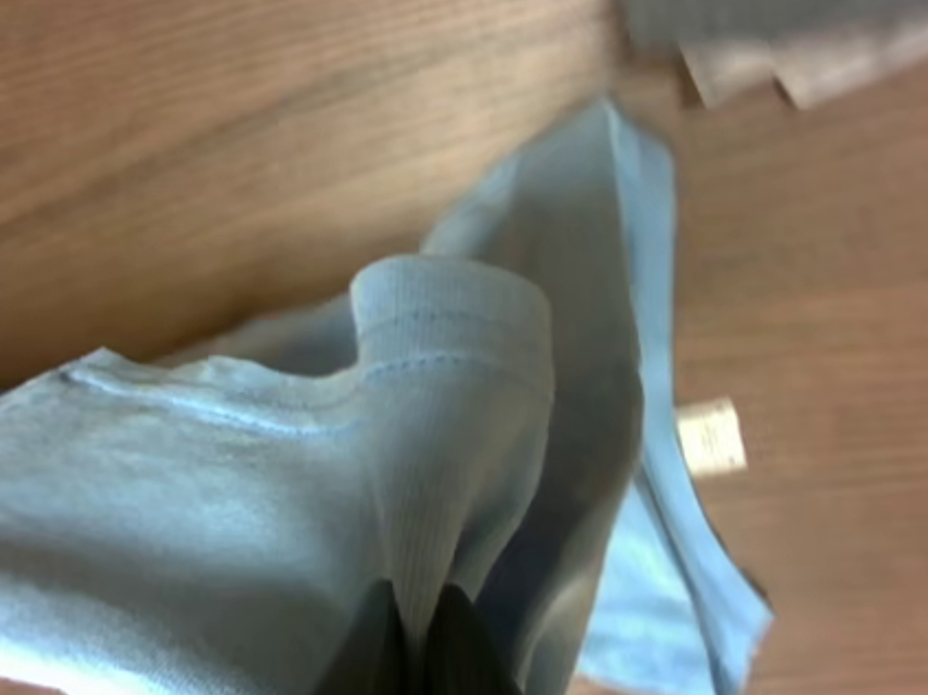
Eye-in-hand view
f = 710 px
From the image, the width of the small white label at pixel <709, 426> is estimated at 24 millimeters.
